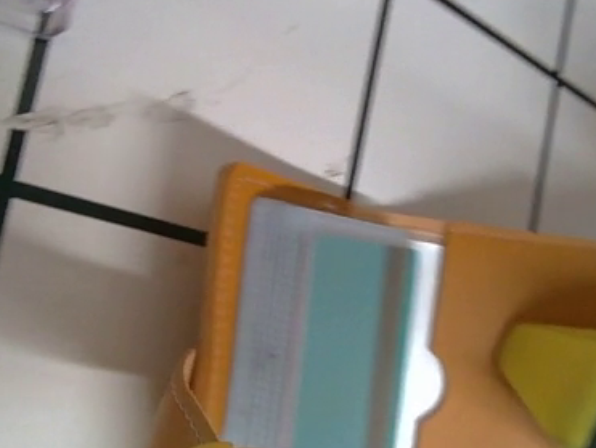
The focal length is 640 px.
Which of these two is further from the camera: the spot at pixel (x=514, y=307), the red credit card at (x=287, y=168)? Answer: There isn't a red credit card in this view.
Point to the teal credit card. Answer: (x=357, y=355)
distance camera the spot at pixel (x=270, y=76) Answer: 17.7 centimetres or so.
How far do you reckon the spot at pixel (x=545, y=354) is from the spot at pixel (x=309, y=357)? Answer: They're about 7.3 centimetres apart.
